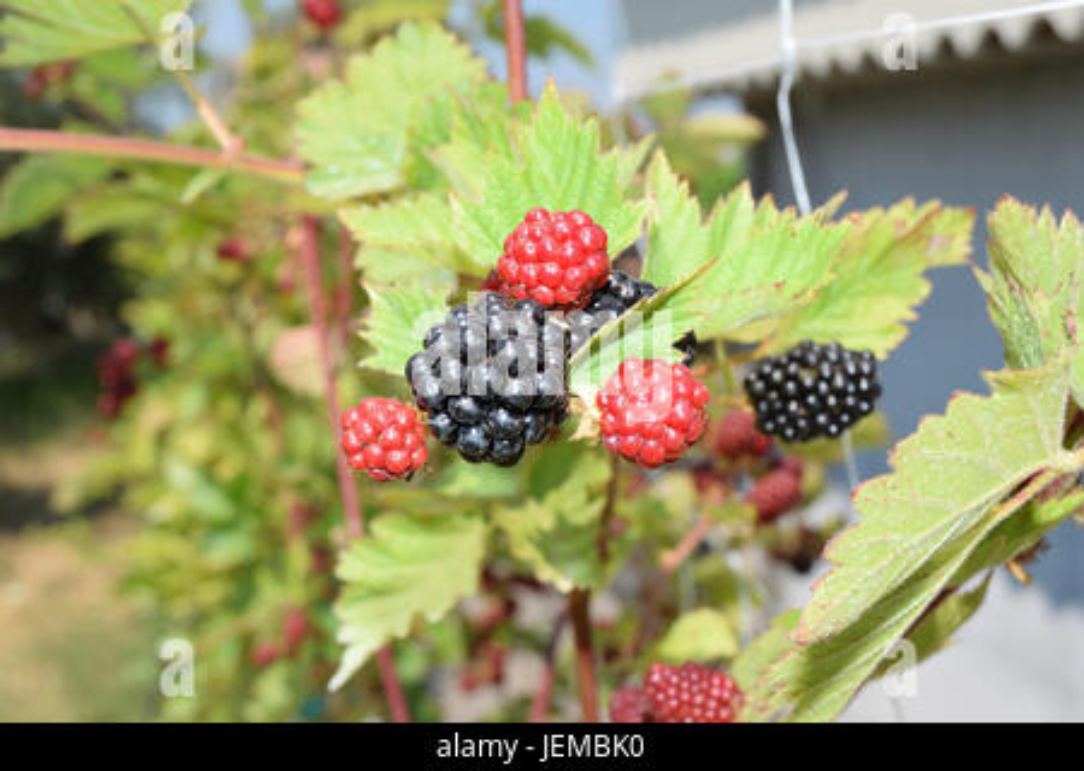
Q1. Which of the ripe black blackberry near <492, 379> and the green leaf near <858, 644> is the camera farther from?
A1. the green leaf

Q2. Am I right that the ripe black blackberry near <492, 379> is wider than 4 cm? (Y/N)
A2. N

